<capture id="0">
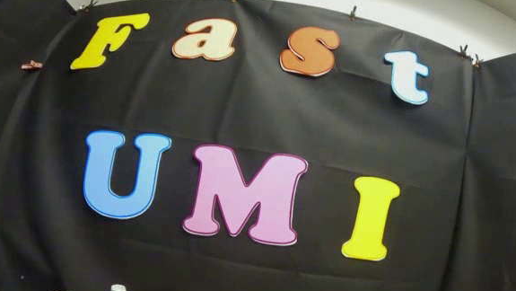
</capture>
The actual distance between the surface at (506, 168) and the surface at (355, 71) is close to 72.1 cm.
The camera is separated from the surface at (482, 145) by 90.7 cm.
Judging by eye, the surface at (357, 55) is 111.5 cm from the camera.
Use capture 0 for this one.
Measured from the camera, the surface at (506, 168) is 75.7 cm away.
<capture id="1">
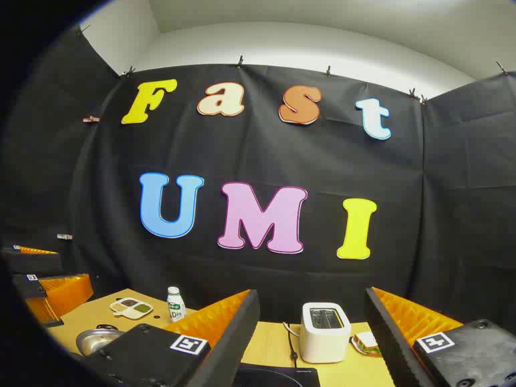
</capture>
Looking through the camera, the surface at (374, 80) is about 117.2 cm away.
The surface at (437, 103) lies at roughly 86.0 cm from the camera.
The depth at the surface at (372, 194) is 91.2 cm.
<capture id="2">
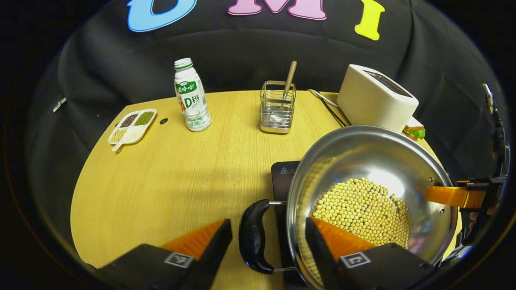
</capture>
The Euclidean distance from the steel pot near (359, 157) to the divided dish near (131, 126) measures 58.9 cm.
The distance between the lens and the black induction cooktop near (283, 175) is 22.6 cm.
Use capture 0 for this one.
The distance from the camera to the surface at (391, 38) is 115.7 cm.
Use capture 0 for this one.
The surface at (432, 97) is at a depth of 103.9 cm.
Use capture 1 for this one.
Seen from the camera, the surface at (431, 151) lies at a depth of 87.4 cm.
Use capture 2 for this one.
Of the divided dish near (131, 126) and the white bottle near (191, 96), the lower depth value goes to the white bottle.
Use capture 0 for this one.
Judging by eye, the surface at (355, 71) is 108.3 cm from the camera.
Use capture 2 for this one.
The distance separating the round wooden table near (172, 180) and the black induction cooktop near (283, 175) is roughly 21.9 cm.
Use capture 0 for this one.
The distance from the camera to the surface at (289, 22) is 117.9 cm.
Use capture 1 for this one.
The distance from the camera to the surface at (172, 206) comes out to 97.8 cm.
